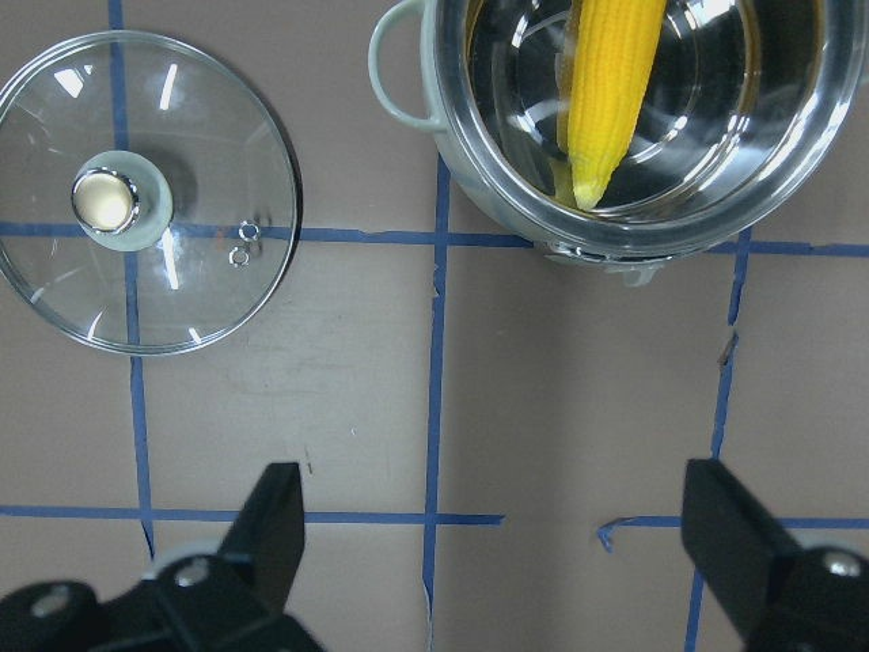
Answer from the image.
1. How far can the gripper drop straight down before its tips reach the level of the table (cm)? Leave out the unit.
34.6
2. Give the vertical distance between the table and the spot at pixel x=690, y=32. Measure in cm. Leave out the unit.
3.7
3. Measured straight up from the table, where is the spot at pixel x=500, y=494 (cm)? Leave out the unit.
0.0
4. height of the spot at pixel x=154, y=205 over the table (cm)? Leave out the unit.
4.4
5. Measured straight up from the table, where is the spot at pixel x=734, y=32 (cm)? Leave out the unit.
5.7
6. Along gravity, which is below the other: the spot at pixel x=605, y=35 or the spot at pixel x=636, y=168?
spot at pixel x=636, y=168
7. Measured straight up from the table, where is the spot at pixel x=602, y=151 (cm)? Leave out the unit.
8.4
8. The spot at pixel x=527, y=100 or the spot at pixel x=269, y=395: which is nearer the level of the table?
spot at pixel x=269, y=395
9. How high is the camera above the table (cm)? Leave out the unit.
49.3
